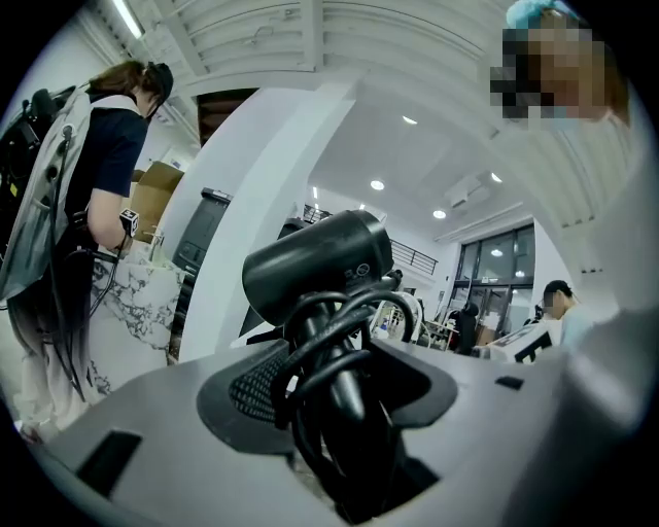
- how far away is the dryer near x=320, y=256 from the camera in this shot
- 0.10m.
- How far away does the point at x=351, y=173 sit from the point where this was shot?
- 5.54m.
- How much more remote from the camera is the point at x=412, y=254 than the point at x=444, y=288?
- 1.00m.
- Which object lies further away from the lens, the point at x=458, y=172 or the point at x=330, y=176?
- The point at x=330, y=176.
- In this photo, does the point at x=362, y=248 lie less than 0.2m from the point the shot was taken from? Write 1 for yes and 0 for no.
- 1
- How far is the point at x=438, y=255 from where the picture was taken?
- 6.29m.
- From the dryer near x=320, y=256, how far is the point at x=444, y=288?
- 7.04m.
